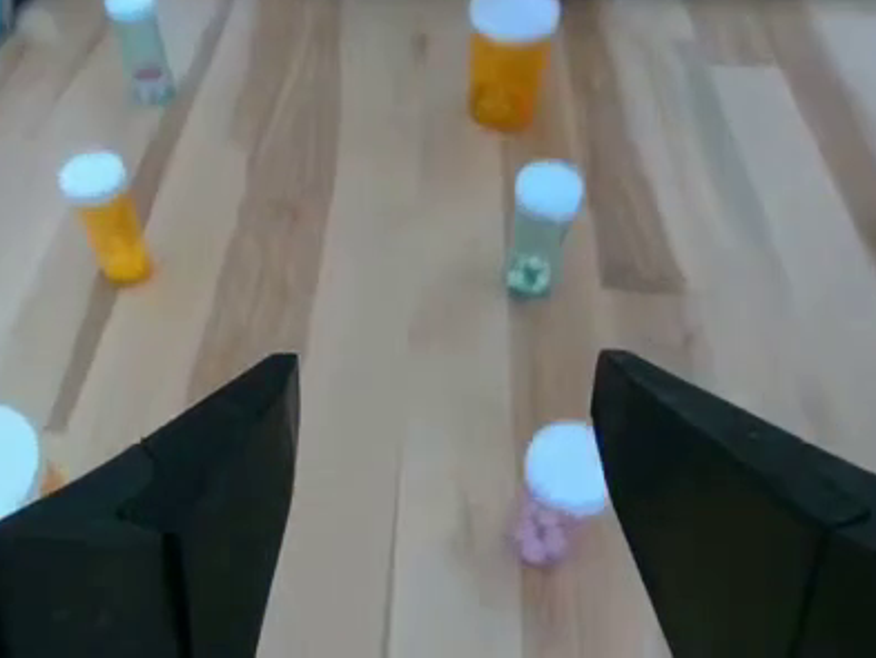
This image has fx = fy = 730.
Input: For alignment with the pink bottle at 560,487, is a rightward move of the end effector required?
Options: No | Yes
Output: Yes
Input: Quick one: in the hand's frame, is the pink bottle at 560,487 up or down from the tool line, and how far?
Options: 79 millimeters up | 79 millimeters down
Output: 79 millimeters down
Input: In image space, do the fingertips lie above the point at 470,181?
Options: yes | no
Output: no
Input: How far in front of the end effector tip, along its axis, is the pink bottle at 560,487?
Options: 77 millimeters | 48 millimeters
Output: 77 millimeters
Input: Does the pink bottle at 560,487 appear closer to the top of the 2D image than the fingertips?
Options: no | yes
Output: no
